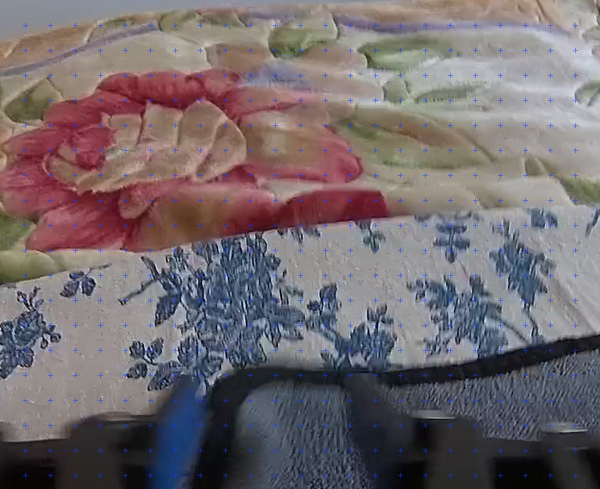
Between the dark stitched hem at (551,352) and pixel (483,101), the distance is 30.5 cm.
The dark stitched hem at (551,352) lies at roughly 21.6 cm from the camera.
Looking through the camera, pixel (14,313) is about 24.2 cm away.
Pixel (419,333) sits 23.3 cm from the camera.
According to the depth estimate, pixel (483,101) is 47.0 cm from the camera.
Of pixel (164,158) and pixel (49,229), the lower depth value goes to pixel (49,229).
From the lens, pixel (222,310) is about 24.5 cm away.
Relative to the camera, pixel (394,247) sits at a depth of 27.2 cm.
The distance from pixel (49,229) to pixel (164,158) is 10.1 cm.
